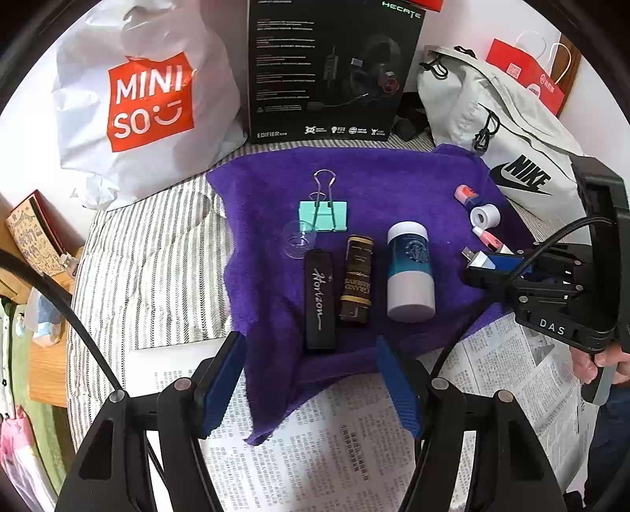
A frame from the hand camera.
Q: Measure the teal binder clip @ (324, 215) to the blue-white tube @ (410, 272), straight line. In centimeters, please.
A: 8.9
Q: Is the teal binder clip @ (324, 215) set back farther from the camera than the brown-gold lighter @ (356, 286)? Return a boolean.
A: True
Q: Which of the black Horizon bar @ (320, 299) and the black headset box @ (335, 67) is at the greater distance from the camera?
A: black headset box
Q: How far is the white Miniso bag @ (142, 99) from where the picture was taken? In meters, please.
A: 0.122
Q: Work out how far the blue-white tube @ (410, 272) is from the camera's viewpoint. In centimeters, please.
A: 15.8
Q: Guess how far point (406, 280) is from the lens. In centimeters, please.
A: 15.6
